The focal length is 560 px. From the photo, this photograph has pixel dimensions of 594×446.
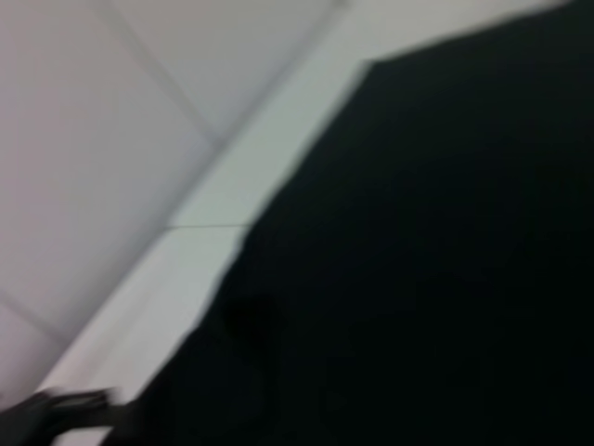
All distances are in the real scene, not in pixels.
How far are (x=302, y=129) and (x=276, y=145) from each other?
0.152 feet

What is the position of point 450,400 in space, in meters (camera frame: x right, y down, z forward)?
(0.093, 0.111, 0.357)

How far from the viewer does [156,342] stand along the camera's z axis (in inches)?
25.08

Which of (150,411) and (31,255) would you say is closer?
(150,411)

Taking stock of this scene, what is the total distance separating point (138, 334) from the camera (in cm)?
67.9

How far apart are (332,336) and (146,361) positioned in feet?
0.852

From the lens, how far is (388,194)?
559 millimetres

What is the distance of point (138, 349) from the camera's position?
2.131 feet

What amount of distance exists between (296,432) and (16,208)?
548mm

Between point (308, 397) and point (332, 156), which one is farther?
point (332, 156)

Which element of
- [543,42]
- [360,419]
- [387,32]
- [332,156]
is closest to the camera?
[360,419]

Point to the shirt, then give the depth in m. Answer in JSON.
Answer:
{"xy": [426, 260], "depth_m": 0.460}

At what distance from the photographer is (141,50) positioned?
862 millimetres

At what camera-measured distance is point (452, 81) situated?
64.5 centimetres

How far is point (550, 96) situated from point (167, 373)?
0.452 m

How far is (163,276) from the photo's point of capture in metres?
0.749

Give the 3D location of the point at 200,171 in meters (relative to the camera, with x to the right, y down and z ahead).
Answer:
(-0.171, -0.089, 0.948)

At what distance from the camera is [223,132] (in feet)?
3.177
